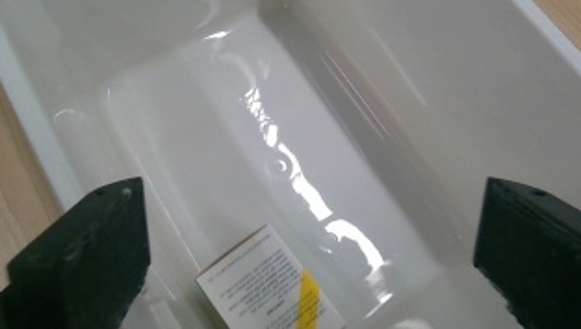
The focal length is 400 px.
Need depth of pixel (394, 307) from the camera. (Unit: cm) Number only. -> 24.3
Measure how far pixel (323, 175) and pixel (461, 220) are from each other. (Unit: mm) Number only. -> 92
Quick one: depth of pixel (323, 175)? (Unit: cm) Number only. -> 26.5
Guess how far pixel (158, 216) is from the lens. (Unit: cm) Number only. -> 24.6
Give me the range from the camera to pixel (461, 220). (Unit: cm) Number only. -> 26.0
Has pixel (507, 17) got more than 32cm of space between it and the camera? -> No.
